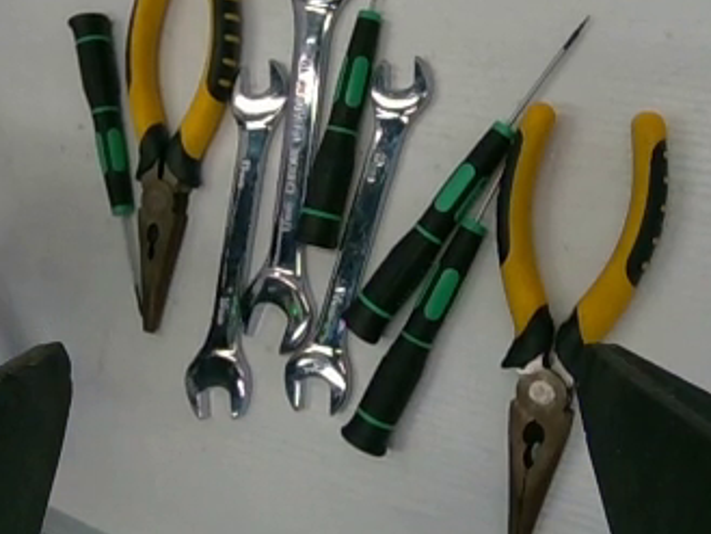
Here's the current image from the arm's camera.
**Question:** I want to know how far pixel <552, 152> is from the camera. Tell me briefly.
**Answer:** The camera is 12.4 in from pixel <552, 152>.

**Question:** What's the spatial distance between pixel <552, 152> and pixel <632, 70>? Tell me briefly.
**Answer:** About 1.6 in, straight-line.

**Question:** What's the spatial distance between pixel <705, 35> and pixel <616, 308>? Tell me briefly.
**Answer:** Just about 3.9 in.

**Question:** Is pixel <524, 346> nearer to the camera than pixel <286, 359>, or the other way round? Tell me briefly.
**Answer:** Pixel <524, 346> is closer.

**Question:** distance from pixel <524, 346> to pixel <286, 359>? Tell me briefly.
**Answer:** Looks like 4.2 in.

**Question:** For my depth test, please say which of pixel <632, 70> and pixel <240, 3> is the farther object. Tell me briefly.
**Answer:** The more distant is pixel <240, 3>.

**Question:** Estimate depth: pixel <705, 35>. Tell me briefly.
**Answer:** It's roughly 11.6 in from the lens.

**Question:** the depth at pixel <616, 308>? Tell me briefly.
**Answer:** About 11.6 in from the camera.

